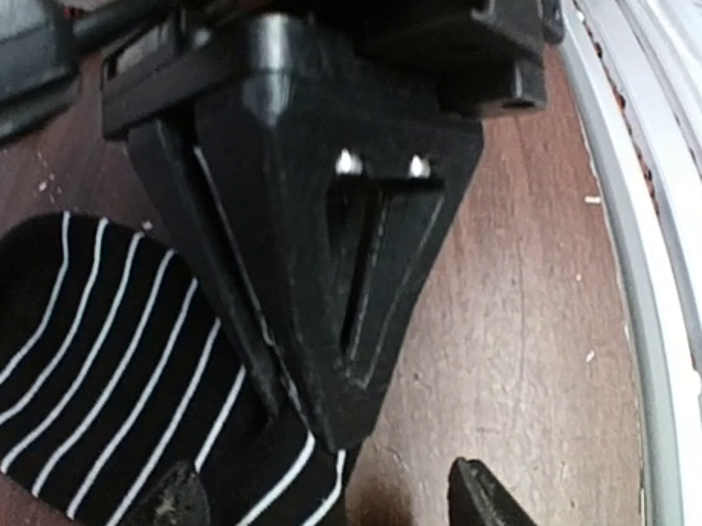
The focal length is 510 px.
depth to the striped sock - 13.2 centimetres
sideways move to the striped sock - left by 6.7 centimetres
